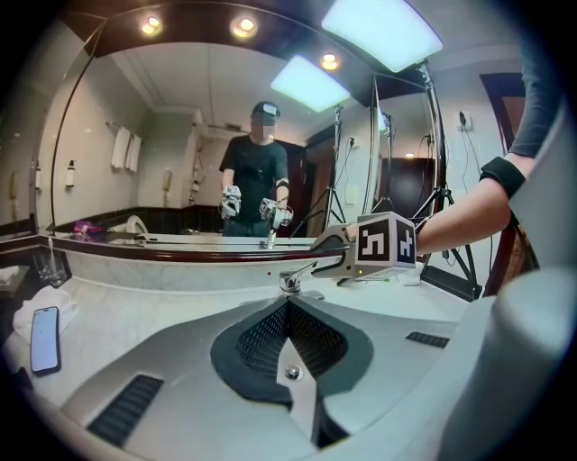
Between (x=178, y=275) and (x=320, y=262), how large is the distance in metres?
0.47

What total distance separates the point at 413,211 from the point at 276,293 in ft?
3.02

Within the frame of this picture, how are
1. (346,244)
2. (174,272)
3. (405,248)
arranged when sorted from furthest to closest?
(174,272)
(346,244)
(405,248)

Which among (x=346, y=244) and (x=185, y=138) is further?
(x=185, y=138)

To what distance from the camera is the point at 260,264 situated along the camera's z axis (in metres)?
0.40

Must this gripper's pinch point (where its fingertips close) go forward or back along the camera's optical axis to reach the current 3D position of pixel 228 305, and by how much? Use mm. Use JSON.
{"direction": "forward", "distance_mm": 213}

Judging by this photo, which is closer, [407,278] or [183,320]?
[183,320]

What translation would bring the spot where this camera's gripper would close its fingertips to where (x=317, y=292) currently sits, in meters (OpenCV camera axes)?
(0.100, 0.168, 0.329)

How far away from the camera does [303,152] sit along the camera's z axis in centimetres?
202.0

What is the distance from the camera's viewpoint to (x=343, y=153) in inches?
40.81

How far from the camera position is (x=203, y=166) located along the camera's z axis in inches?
72.20

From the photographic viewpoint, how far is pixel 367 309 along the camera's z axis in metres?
0.36

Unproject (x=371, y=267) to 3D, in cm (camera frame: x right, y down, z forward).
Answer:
(10.6, 4.9, 15.0)

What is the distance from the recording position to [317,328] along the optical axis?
0.07m

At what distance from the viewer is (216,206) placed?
204.9 centimetres

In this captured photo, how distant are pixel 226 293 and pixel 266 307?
35.3 cm

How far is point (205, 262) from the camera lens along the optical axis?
33.2 cm

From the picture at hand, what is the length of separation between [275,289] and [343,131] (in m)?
1.33

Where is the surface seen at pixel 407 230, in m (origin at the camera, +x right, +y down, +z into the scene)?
(0.154, 0.002, 0.140)

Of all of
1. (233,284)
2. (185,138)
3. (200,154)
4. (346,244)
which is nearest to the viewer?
(346,244)

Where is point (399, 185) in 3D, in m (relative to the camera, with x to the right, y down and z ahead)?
(0.738, -0.279, 0.715)

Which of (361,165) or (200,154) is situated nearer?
(361,165)

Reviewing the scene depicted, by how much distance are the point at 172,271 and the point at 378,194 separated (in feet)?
3.74

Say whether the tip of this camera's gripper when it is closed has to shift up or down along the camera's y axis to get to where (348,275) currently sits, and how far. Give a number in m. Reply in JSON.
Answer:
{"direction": "down", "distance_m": 0.026}

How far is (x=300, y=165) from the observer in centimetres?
204.2

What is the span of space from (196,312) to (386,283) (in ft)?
2.39

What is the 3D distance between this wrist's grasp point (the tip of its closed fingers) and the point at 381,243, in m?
0.12
